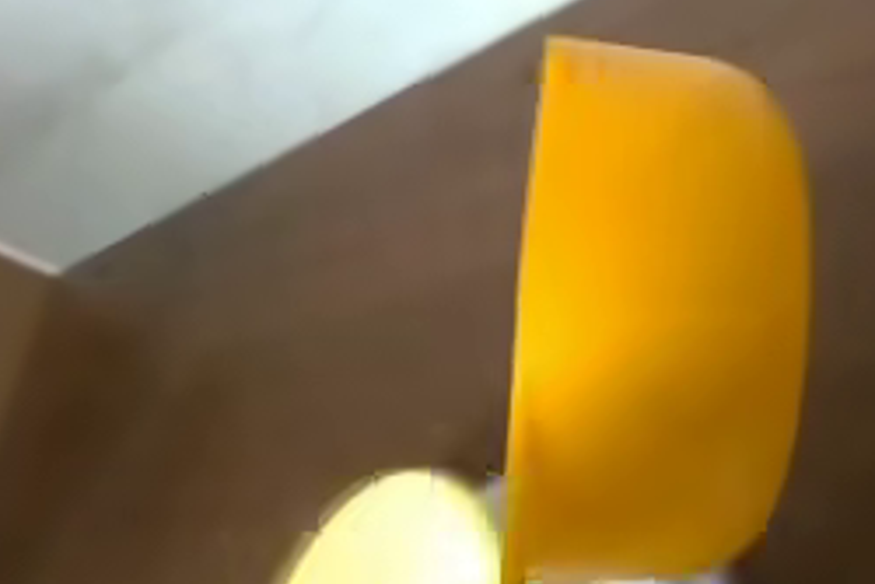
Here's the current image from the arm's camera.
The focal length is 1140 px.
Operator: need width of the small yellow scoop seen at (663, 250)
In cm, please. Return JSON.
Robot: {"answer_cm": 2.6}
